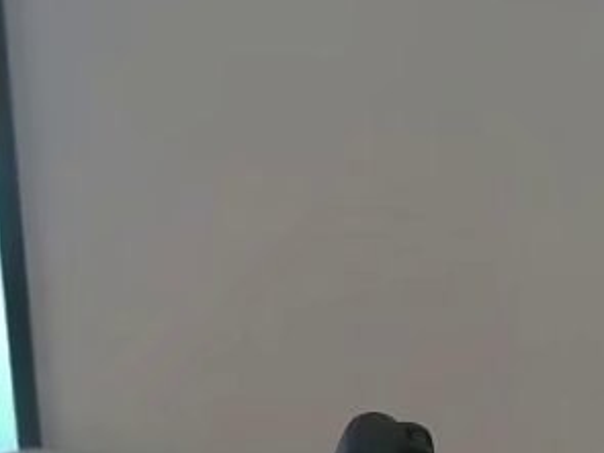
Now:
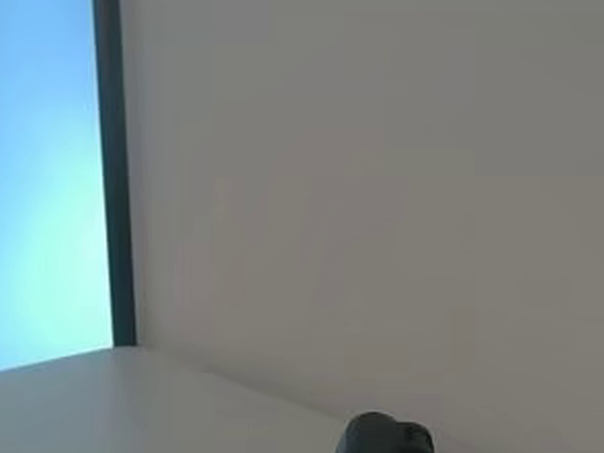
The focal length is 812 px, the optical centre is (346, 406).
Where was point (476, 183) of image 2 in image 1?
[351, 313]
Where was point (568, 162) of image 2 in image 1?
[427, 300]
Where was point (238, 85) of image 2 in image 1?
[134, 216]
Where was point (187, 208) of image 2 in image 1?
[88, 320]
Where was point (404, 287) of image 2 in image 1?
[294, 398]
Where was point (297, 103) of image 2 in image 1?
[190, 236]
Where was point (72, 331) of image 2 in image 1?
out of view
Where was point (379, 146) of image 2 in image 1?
[266, 277]
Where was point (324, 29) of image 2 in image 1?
[212, 175]
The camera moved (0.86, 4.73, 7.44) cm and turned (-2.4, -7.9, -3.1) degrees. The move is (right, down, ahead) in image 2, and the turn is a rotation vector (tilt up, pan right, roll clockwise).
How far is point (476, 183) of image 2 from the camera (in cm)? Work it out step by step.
Same point in image 1: (351, 313)
Lens distortion: small
Corrected for the turn = (351, 313) rotated by (2.4, 7.9, 3.1) degrees = (470, 281)
Parallax in y = 281 − 183 = 98 px
Pixels from centre = 281 − 406 = -125 px
Depth = (focal length × move down − pixels from centre × move ahead) ÷ parallax = (812 × 4.73 − (-125) × 7.44) ÷ 98 = (3840.76 − (-930)) ÷ 98 = 4770.76 ÷ 98 = 48.7 cm
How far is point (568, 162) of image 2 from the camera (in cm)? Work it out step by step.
Same point in image 1: (427, 300)
Lens distortion: small
Corrected for the turn = (427, 300) rotated by (2.4, 7.9, 3.1) degrees = (550, 270)
Parallax in y = 270 − 162 = 108 px
Pixels from centre = 270 − 406 = -136 px
Depth = (focal length × move down − pixels from centre × move ahead) ÷ parallax = (812 × 4.73 − (-136) × 7.44) ÷ 108 = (3840.76 − (-1011.84)) ÷ 108 = 4852.6 ÷ 108 = 44.9 cm
